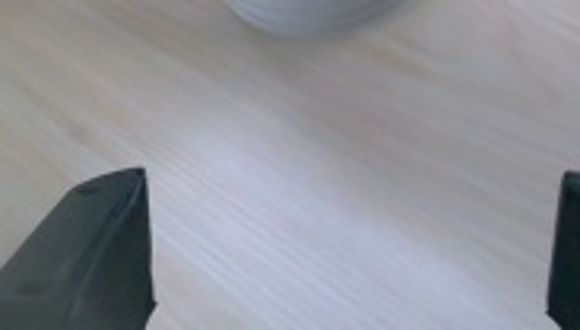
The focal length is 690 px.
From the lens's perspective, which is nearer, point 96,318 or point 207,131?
point 96,318

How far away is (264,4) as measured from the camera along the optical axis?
0.679 ft

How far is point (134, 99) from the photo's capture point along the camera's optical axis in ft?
0.702

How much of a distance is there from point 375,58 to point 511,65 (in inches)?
1.53

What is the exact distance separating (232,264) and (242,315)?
0.014 meters

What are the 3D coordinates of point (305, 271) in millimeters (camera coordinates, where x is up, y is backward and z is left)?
(-26, -170, -4)

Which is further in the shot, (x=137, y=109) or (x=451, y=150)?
(x=137, y=109)

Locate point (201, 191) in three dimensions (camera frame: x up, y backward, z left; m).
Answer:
(-0.007, -0.189, 0.024)

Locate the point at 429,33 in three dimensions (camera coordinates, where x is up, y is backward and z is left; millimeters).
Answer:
(39, -207, -42)

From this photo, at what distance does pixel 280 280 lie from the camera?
0.170 m

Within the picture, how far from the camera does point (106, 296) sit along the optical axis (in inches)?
3.21

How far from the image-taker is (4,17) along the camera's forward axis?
0.818 ft

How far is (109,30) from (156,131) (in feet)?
0.170

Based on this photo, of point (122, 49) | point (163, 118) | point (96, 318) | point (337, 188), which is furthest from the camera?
point (122, 49)

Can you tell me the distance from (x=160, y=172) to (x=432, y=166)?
7.6 cm

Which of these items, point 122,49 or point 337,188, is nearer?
point 337,188

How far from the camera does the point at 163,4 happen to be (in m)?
0.237

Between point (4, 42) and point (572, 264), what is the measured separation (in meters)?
0.209

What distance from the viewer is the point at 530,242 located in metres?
0.163

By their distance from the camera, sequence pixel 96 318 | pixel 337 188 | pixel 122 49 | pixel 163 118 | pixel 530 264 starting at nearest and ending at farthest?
pixel 96 318 → pixel 530 264 → pixel 337 188 → pixel 163 118 → pixel 122 49

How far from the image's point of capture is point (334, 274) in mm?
168

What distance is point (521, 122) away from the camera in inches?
7.20

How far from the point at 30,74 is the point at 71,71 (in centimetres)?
1.5
